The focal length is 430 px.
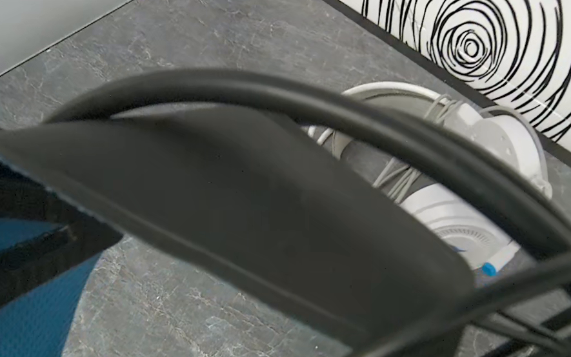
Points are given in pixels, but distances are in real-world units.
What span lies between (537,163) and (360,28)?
1.037ft

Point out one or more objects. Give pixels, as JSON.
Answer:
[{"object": "black cable", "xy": [408, 343]}, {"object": "black headset", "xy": [273, 221]}]

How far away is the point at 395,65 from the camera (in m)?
0.573

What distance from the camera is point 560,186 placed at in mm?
474

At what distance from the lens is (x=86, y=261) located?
4.73 inches

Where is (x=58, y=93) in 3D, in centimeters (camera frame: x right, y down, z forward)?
(-27.4, -9.2, 53.3)

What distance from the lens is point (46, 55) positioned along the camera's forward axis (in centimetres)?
56.8

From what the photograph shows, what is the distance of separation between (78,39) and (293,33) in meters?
0.280

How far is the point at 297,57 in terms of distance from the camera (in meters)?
0.577

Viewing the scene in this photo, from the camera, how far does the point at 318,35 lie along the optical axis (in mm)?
602

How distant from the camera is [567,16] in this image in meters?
0.479

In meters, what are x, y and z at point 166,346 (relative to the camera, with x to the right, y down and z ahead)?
(-0.106, 0.141, 0.366)

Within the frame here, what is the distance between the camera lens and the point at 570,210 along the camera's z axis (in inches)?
18.06
